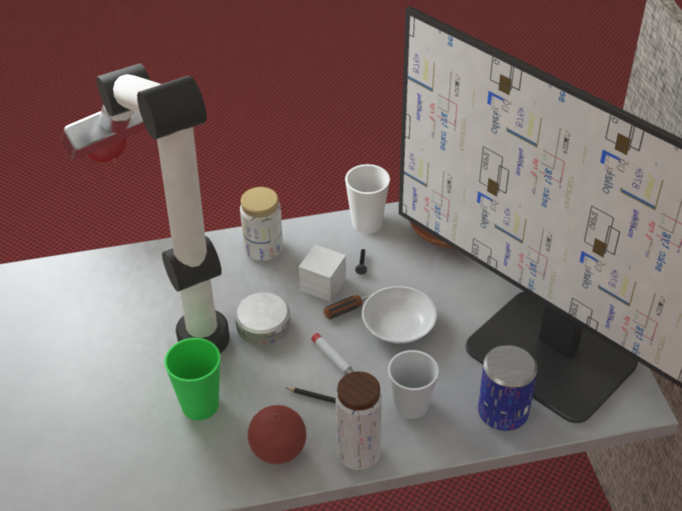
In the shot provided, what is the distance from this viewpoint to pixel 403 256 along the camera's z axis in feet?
5.90

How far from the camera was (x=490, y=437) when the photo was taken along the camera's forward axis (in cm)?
154.2

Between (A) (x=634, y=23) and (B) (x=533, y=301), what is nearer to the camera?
(B) (x=533, y=301)

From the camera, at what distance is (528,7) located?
3.56m

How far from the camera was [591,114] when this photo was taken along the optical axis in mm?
1318

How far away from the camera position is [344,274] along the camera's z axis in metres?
1.75

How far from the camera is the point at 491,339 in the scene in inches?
65.21

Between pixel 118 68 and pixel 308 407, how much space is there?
2.04 meters

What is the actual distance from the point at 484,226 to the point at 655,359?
1.003ft

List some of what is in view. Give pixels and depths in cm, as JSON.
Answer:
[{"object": "bowl", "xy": [399, 314], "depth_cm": 170.2}, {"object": "can", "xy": [506, 387], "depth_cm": 147.5}]

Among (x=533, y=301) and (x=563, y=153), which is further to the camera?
(x=533, y=301)

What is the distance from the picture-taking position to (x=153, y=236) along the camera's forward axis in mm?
2823

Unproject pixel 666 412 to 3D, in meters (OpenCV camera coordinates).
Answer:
(0.472, 0.228, 1.569)

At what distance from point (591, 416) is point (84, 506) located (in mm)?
724

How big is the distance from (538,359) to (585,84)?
1818 mm

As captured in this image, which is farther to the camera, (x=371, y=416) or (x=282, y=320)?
(x=282, y=320)

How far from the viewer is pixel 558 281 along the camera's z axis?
153.2cm

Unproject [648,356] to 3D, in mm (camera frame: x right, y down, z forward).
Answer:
(421, 139, 1483)
